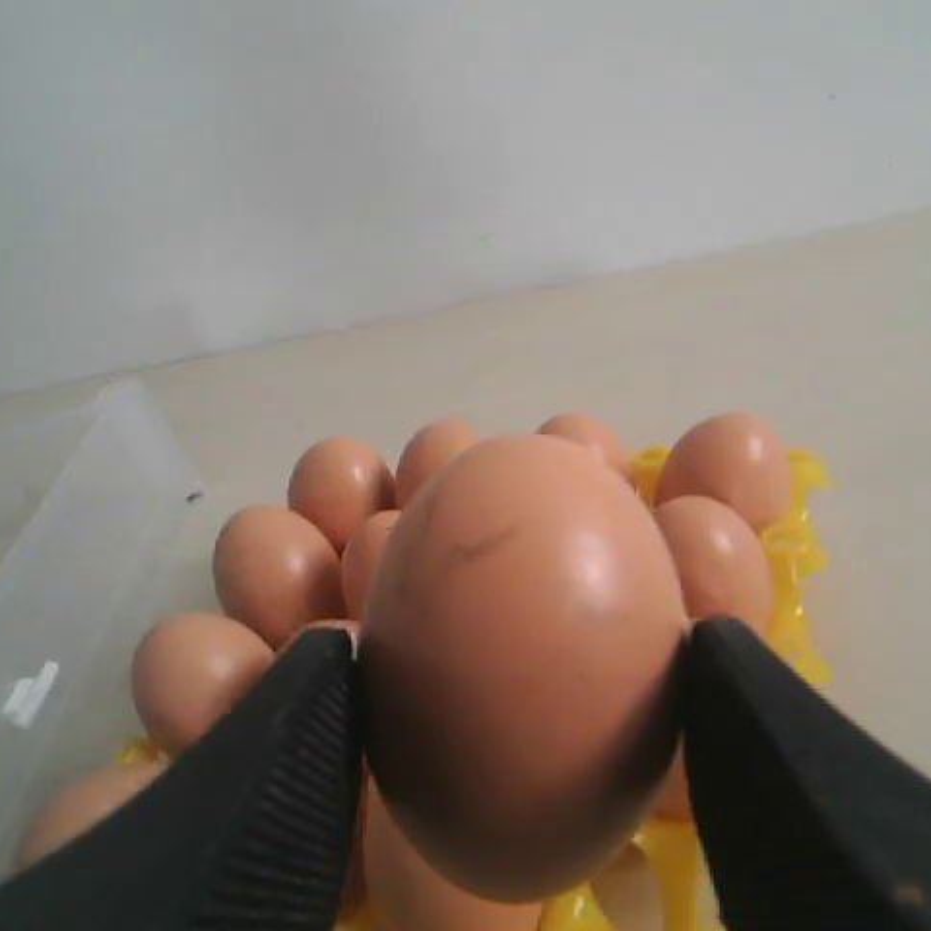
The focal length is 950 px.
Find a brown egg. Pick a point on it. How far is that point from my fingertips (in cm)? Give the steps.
Where the fingertips would meet: pixel (519, 698), depth ≈ 12.0 cm
Brown egg: pixel (524, 625), depth ≈ 10.3 cm
Ahead = object depth - fingertip depth = 10.3 - 12.0 = -1.7 cm
Right of the fingertips ≈ 0.0 cm
Down from the fingertips ≈ -1.3 cm
Distance = √(ahead² + right² + down²) = √((-1.7)² + 0.0² + (-1.3)²) = 2.1 cm
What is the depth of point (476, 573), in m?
0.105
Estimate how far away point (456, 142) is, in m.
0.543
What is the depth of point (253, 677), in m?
0.289
